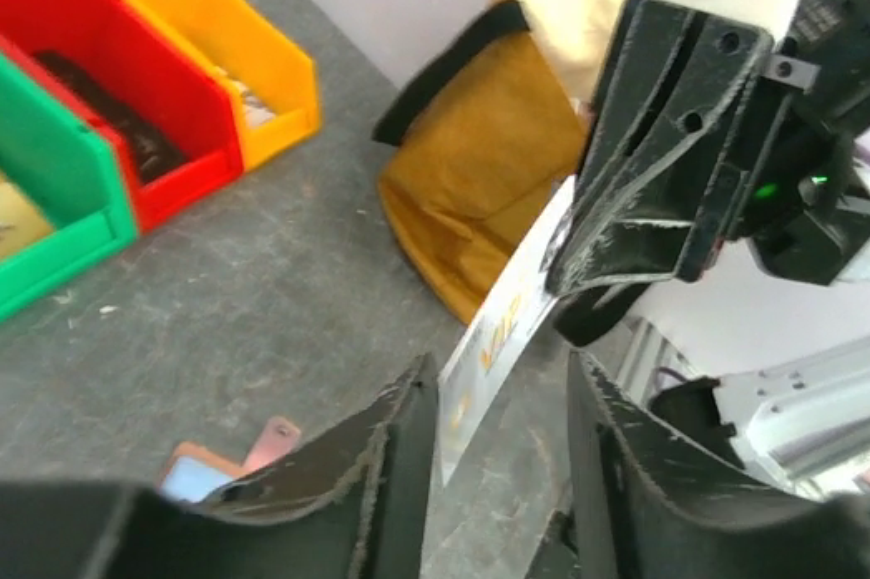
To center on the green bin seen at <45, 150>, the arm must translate left.
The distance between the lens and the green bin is 0.405 metres.
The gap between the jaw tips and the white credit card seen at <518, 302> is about 0.063 metres.
